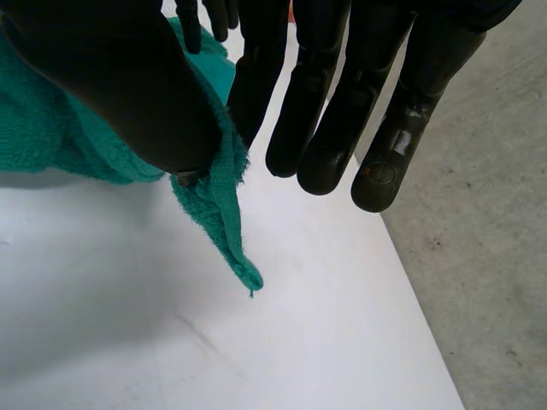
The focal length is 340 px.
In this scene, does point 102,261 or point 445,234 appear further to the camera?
point 445,234

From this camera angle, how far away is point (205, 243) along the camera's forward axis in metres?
0.302

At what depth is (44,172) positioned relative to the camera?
22.6cm

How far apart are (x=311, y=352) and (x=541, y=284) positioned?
0.424 metres

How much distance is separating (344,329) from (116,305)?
0.276 m

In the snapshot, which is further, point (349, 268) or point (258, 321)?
point (349, 268)

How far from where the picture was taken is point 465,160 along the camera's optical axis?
598 millimetres

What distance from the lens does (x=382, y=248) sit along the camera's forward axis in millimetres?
611

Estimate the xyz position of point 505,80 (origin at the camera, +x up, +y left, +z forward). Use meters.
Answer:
(0.206, -0.398, 0.564)

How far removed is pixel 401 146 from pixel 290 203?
1.059 feet

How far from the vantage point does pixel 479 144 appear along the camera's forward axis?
0.585m

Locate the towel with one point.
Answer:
(217, 201)

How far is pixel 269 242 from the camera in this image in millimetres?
369

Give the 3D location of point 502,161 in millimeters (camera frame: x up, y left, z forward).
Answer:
(68, -391, 562)

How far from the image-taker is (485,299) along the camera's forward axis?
22.35 inches

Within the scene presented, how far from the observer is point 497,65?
57.4 centimetres

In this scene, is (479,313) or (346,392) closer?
(346,392)

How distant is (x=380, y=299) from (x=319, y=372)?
213 millimetres
